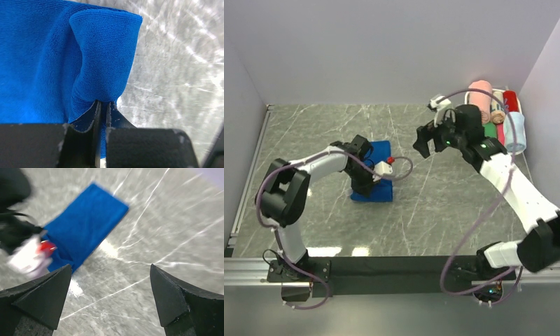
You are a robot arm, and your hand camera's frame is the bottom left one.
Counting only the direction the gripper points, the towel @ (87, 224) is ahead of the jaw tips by 9.4 in.
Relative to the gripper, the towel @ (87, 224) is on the left.
